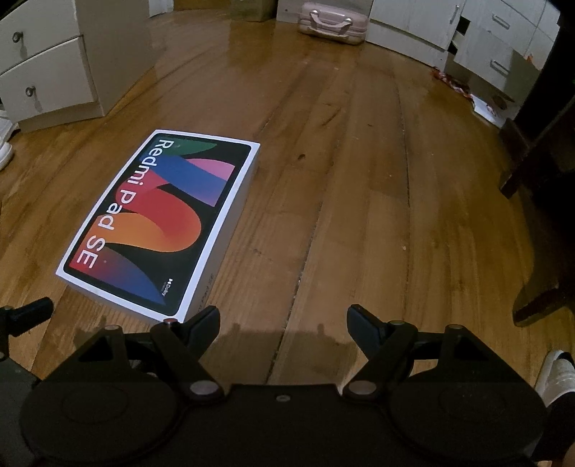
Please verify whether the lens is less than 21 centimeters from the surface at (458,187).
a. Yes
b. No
b
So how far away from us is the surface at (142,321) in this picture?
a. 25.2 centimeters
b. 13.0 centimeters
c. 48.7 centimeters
a
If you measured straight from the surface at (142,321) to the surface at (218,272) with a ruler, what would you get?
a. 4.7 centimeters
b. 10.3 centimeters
b
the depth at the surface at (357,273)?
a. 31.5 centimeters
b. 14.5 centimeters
a
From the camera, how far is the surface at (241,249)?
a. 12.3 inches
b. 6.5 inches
a
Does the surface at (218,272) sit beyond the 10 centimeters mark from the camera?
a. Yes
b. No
a
